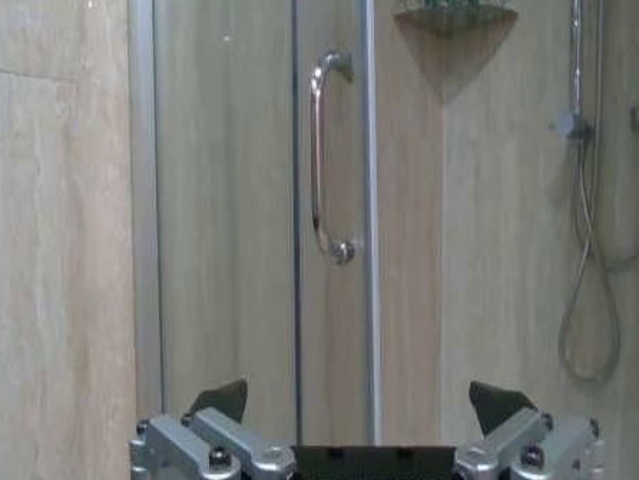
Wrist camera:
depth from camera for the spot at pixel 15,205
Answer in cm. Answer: around 65.2 cm
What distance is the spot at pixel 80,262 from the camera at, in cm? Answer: around 70.6 cm
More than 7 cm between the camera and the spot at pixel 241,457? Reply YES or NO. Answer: YES
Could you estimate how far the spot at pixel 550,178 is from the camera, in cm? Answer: around 107.6 cm
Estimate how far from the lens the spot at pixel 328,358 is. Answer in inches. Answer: around 18.6 in
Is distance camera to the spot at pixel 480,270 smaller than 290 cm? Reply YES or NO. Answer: YES
